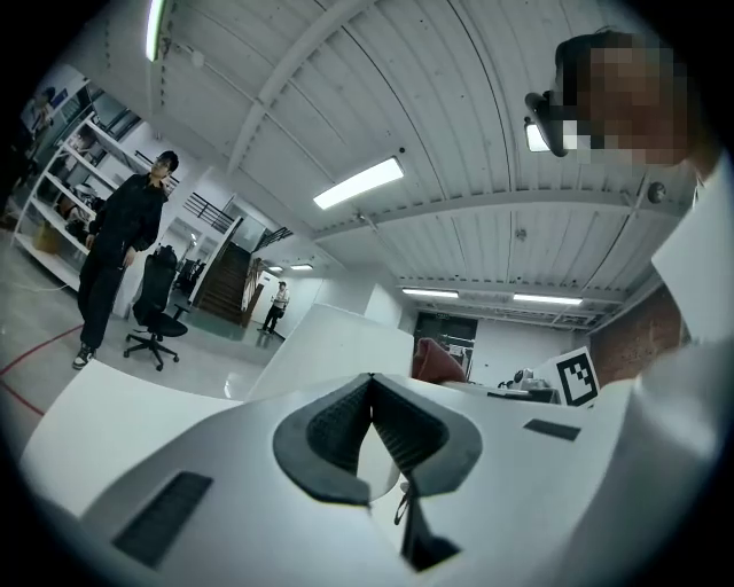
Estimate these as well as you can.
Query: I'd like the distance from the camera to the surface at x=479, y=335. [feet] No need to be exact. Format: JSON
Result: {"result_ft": 13}
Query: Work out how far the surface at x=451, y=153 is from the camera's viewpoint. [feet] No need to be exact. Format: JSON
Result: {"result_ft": 4}
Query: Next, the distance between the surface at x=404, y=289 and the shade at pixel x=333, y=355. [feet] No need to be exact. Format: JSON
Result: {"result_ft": 12}
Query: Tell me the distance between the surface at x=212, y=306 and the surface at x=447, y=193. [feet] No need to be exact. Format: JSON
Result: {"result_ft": 18}
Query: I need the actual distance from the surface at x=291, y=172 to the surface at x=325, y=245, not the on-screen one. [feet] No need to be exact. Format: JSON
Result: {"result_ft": 6}
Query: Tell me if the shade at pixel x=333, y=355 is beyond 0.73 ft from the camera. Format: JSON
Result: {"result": false}
